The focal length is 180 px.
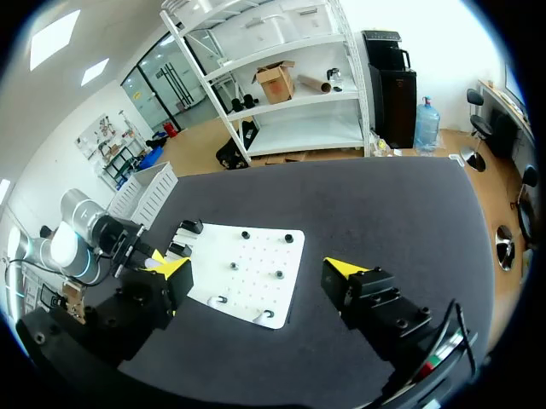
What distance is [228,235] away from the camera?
338 millimetres

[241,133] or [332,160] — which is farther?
[241,133]

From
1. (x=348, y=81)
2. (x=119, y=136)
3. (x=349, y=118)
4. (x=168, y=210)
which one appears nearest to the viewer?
(x=168, y=210)

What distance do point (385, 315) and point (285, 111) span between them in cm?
193.5

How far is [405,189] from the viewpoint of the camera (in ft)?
0.834

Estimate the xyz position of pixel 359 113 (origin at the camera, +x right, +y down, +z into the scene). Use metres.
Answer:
(0.927, -0.813, 1.403)

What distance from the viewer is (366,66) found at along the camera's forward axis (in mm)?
1045

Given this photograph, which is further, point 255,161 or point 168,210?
point 255,161

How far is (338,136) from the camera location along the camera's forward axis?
1.356 metres

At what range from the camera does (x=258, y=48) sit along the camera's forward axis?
1.179 meters

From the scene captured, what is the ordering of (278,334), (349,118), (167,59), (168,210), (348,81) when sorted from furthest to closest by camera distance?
(167,59) > (349,118) > (348,81) > (168,210) > (278,334)

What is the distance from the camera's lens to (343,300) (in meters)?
0.074

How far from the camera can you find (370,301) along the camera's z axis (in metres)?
0.055

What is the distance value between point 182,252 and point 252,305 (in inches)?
6.78

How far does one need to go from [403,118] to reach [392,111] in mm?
103

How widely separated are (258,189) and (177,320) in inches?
12.76

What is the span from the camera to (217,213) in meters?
0.398

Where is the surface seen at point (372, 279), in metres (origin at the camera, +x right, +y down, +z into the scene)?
(0.050, 0.036, 0.065)

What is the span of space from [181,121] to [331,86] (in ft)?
12.662

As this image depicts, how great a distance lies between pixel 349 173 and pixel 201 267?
342mm

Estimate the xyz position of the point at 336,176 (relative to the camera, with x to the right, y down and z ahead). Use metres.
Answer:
(0.148, -0.044, 0.339)

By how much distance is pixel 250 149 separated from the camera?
5.626 feet
